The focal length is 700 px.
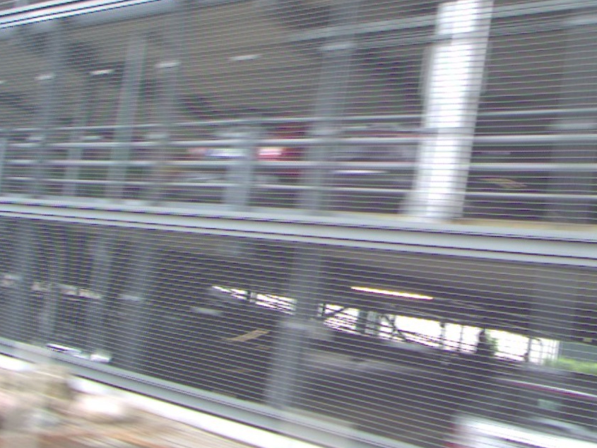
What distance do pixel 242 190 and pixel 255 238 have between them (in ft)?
2.11

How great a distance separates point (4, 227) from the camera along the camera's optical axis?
1092 centimetres

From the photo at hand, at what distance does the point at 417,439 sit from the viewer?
1017cm

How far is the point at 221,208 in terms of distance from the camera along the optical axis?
7855 millimetres

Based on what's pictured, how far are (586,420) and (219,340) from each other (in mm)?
3749

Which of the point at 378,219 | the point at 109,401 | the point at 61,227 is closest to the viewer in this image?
the point at 378,219

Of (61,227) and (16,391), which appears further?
(61,227)

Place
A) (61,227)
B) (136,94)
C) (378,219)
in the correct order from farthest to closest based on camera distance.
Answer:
1. (61,227)
2. (136,94)
3. (378,219)

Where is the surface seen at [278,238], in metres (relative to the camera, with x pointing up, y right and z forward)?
(-0.14, -0.17, 6.95)

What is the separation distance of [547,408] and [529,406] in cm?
27

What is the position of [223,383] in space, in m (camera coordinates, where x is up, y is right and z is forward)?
(-1.53, -0.73, 7.08)

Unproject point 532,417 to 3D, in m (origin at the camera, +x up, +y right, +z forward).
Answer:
(-1.40, 1.76, 4.99)

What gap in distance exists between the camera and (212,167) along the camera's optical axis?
26.7 ft

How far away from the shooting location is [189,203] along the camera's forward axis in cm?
958

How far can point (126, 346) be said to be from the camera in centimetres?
814

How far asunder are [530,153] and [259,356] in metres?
3.22

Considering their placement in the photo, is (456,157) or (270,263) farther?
(270,263)

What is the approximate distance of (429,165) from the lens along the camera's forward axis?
6172 millimetres

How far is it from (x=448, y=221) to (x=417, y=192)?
0.66 metres

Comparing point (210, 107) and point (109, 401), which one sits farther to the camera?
point (210, 107)

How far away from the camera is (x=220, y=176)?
764 centimetres

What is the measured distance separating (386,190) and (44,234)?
22.7ft

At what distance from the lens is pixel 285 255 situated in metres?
8.22
